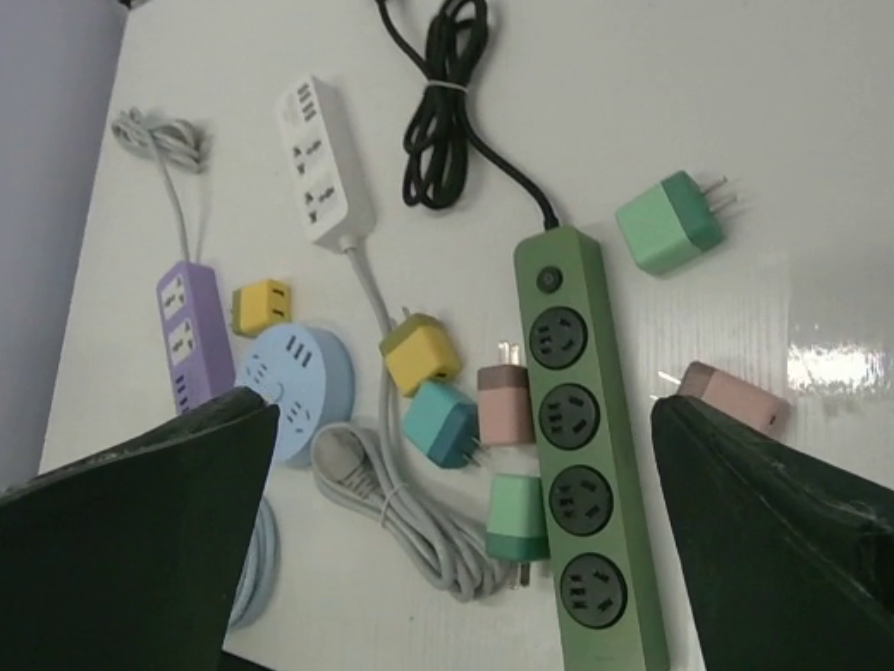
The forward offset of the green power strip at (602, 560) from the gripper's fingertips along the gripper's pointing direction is 4.2 cm.
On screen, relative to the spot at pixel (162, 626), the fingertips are higher.
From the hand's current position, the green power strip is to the right.
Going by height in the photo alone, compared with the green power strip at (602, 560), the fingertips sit higher.
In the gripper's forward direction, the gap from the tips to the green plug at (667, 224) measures 18.8 cm.
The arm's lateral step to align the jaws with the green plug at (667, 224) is 10.6 cm right.
